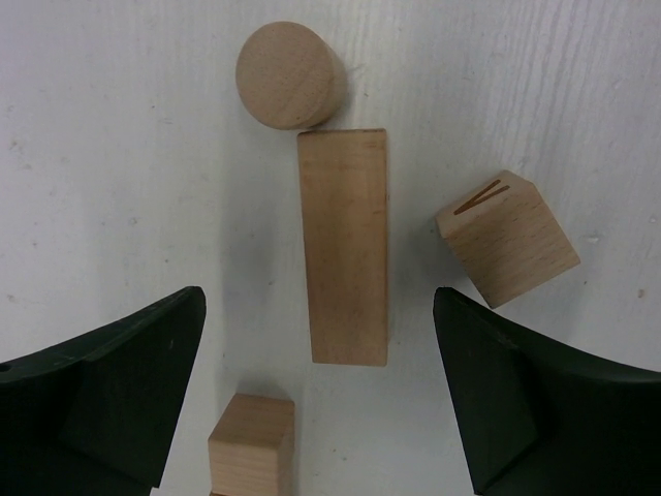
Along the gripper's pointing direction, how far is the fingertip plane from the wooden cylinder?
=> 1.5 inches
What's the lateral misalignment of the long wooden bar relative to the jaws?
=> right: 0.4 inches
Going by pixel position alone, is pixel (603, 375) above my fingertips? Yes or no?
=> no
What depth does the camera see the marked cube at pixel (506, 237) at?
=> 5.0 inches
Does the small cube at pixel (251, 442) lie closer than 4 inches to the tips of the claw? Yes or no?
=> yes
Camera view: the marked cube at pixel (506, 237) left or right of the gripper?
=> right
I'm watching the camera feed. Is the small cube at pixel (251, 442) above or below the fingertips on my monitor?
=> below
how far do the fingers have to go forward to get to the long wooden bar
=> 0.8 inches
